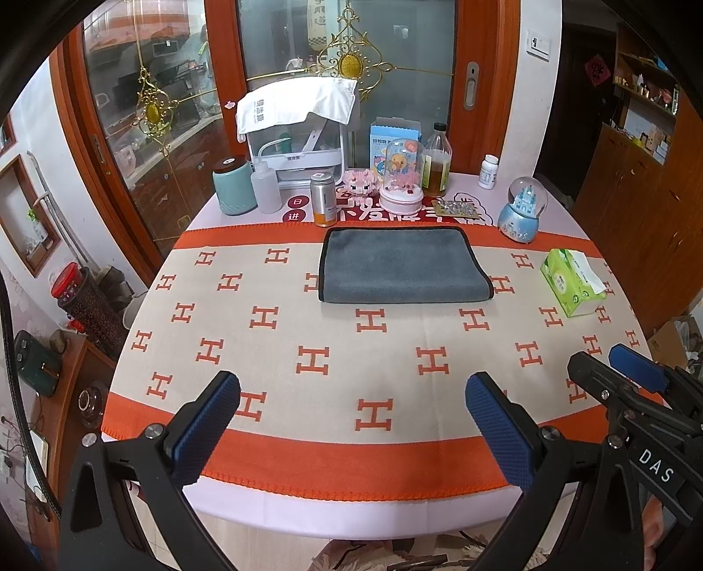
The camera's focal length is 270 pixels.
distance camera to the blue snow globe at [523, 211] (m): 0.50
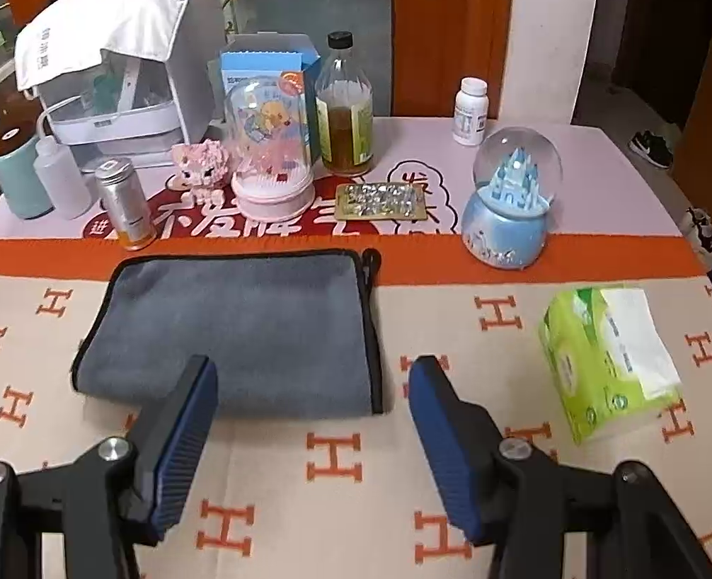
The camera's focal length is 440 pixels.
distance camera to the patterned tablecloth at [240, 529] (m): 0.30
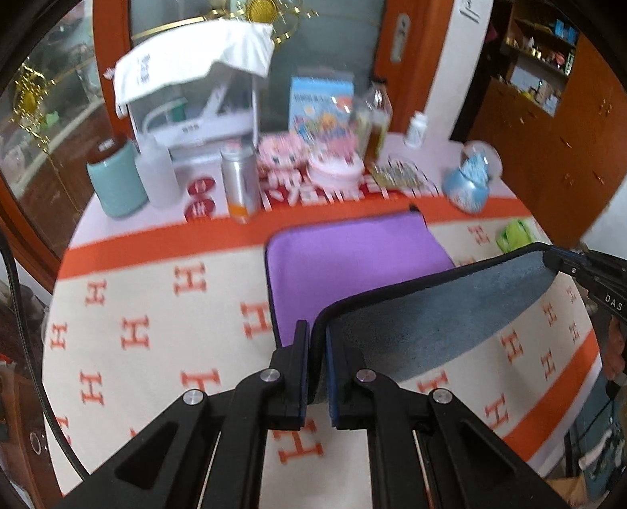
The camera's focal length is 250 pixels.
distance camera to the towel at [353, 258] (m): 0.34
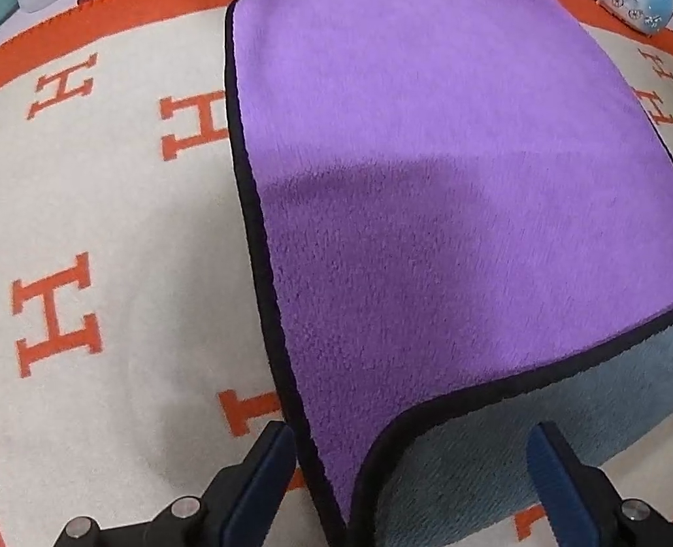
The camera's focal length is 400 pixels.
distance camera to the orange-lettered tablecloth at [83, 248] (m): 0.15
